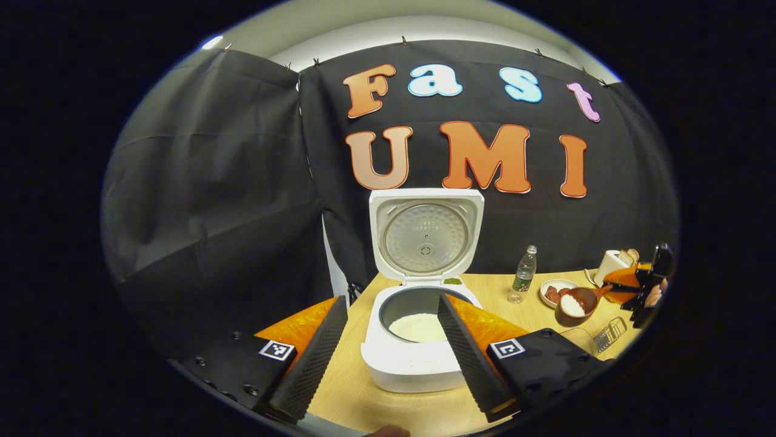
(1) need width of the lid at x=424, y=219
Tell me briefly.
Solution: roughly 0.238 m
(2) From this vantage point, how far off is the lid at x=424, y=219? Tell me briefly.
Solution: About 0.403 m.
